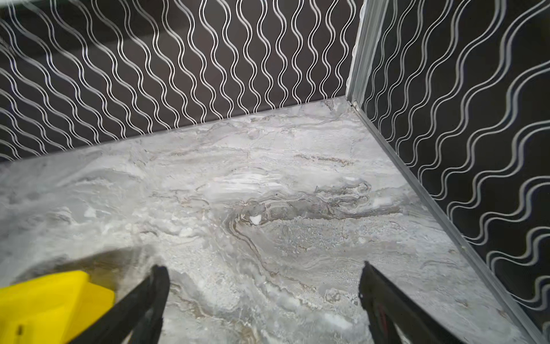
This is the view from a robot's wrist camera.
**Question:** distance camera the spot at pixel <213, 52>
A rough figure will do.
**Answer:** 472 millimeters.

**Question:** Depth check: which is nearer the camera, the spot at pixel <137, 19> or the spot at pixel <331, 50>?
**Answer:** The spot at pixel <137, 19>.

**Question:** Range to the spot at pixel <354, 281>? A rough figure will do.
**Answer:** 273 millimeters.

